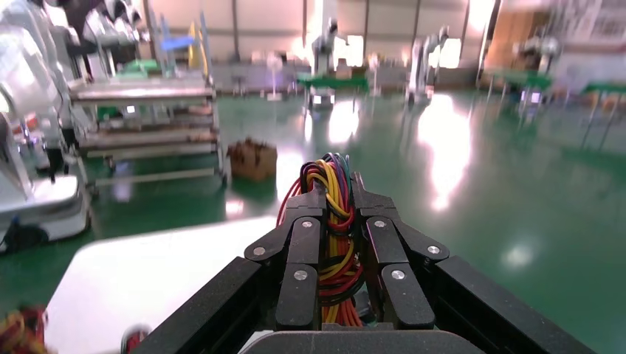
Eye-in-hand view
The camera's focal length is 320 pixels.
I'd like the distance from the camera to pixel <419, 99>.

~7.32 metres.

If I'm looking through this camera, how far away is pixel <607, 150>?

~4.47 metres.

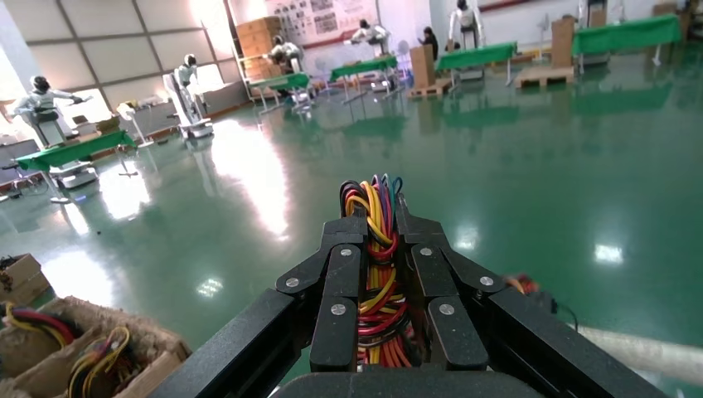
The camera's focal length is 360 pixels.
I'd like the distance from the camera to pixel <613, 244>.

~2.08 metres.

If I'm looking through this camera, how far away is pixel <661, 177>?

~2.68 metres.

